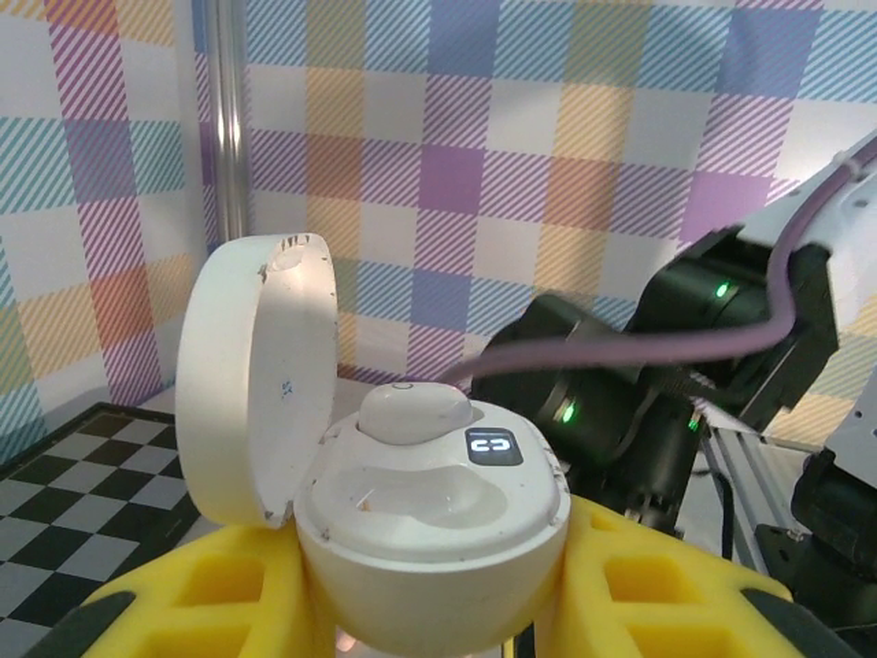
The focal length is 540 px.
Q1. For the lid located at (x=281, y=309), the stationary target, which direction must the charging case located at (x=428, y=503) be moved horizontally in the image?
A1. left

Q2. can you tell me if the lid is down or up from the charging case located at (x=428, y=503) in the picture?
A2. up

Q3. Work out the camera-relative left/right, up/down and forward/back move that takes the charging case located at (x=428, y=503) to the spot where the earbud located at (x=400, y=414) is.
A3. 0.5 centimetres to the left, then 0.8 centimetres up, then 2.0 centimetres forward

